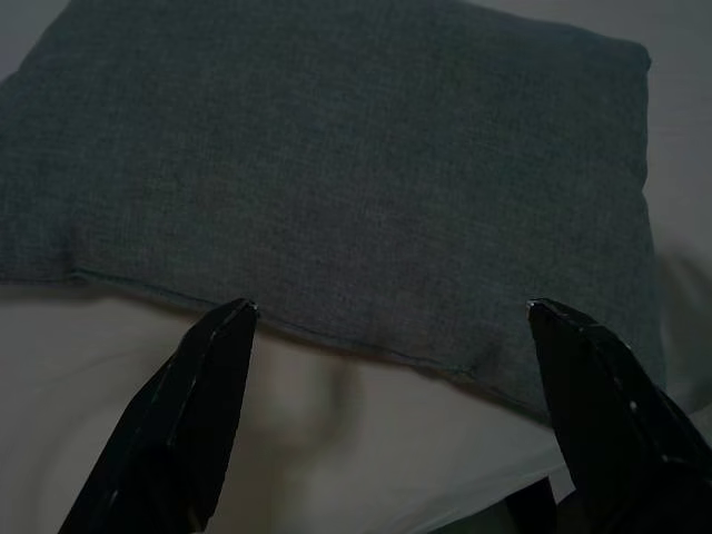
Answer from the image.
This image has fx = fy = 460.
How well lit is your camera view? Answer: The view is very dim and underexposed.
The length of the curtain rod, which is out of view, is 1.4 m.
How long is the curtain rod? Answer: The curtain rod is 1.4 m long.
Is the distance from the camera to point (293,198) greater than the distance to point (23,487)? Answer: Nope
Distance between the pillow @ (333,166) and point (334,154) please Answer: About 0.6 cm
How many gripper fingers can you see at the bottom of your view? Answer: Two
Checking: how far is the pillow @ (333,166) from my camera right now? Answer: About 20.2 cm
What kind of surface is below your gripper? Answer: It is a pale, whitish surface.
